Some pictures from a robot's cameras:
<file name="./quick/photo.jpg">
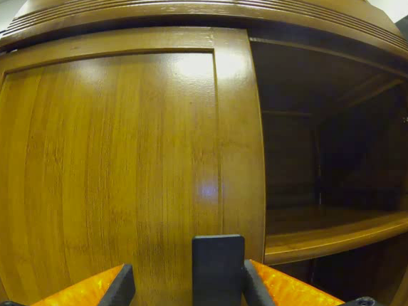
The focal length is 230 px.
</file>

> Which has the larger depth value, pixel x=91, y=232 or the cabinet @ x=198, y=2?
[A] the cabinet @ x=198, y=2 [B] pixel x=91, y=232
[A] the cabinet @ x=198, y=2
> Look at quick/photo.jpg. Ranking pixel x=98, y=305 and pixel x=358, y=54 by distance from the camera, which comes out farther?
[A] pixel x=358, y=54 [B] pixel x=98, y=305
[A] pixel x=358, y=54
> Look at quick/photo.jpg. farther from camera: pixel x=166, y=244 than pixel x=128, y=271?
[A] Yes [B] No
[A] Yes
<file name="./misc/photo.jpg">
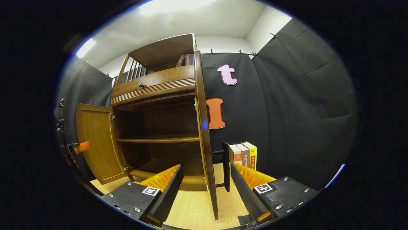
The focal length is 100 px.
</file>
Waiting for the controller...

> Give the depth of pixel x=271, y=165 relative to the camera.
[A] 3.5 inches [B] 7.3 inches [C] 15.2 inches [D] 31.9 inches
[D] 31.9 inches
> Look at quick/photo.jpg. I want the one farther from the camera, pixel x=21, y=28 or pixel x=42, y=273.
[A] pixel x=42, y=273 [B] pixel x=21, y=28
[B] pixel x=21, y=28
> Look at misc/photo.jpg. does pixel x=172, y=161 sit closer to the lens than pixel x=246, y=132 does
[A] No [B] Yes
[B] Yes
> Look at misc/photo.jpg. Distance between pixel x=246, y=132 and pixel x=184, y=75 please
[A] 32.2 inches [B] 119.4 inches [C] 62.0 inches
[A] 32.2 inches
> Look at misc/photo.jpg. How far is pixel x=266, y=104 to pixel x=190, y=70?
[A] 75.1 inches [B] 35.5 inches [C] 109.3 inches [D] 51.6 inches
[B] 35.5 inches
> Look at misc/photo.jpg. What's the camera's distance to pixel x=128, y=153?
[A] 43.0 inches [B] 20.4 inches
[B] 20.4 inches
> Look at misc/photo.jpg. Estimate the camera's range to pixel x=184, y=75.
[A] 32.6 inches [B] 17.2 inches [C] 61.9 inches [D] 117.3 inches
[B] 17.2 inches
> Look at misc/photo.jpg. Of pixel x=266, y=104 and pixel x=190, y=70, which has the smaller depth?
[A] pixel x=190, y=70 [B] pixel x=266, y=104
[A] pixel x=190, y=70
